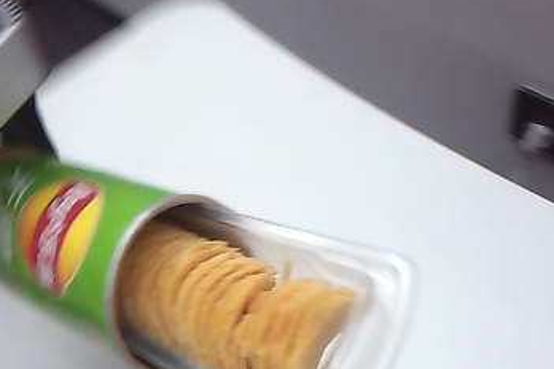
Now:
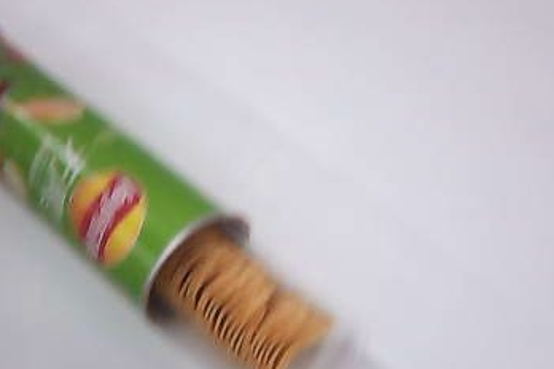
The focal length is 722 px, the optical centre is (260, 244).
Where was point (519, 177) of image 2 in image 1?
out of view
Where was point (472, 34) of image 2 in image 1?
[438, 267]
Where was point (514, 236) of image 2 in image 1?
out of view
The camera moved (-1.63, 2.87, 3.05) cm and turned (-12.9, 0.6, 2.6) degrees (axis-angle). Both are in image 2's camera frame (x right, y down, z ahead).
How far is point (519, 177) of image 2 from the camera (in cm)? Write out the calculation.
Match in image 1: out of view, so can't triangulate
Estimated depth ~ 37.3 cm
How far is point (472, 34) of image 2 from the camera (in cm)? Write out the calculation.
Match in image 1: (438, 267)
Lens distortion: small
Without the rotation = (438, 267) rotated by (12.9, -0.6, -2.6) degrees = (431, 95)
Shift in y = 95 - 34 = 61 px
Pixels from centre = 95 - 244 = -149 px
Depth = (focal length * move down - pixels from centre * move ahead) / shift = (722 * 2.87 - (-149) * 3.05) / 61 = (2072.14 - (-454.45)) / 61 = 2526.59 / 61 = 41.4 cm
